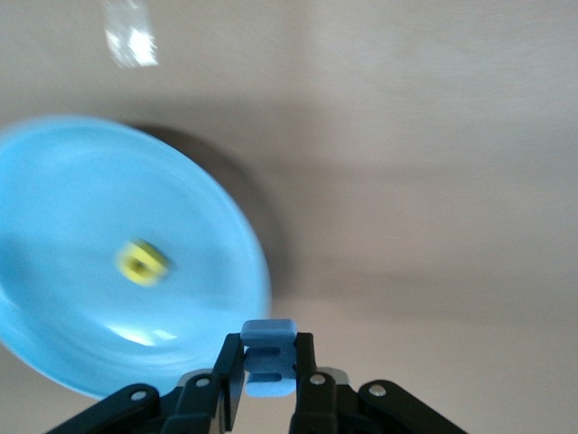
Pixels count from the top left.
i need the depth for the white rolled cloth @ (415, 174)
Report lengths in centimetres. No white rolled cloth in view.
